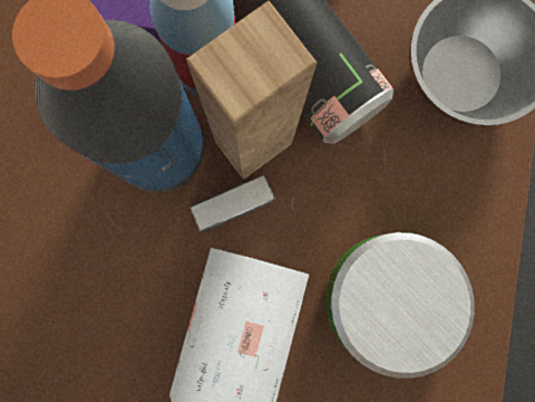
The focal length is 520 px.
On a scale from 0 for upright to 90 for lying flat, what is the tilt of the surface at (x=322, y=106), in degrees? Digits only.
43
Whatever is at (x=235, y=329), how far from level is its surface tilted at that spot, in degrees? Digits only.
6
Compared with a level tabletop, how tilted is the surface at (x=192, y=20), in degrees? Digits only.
71
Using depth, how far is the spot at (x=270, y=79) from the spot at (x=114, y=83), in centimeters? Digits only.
6
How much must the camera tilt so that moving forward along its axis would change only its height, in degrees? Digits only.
6
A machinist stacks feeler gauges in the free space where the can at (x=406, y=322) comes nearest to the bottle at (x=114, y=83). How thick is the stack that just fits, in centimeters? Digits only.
11
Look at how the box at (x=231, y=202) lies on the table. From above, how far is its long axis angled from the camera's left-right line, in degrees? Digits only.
24
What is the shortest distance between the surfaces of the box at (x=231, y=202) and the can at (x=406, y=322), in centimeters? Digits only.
6
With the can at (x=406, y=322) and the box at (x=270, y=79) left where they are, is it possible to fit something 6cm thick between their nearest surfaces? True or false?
true
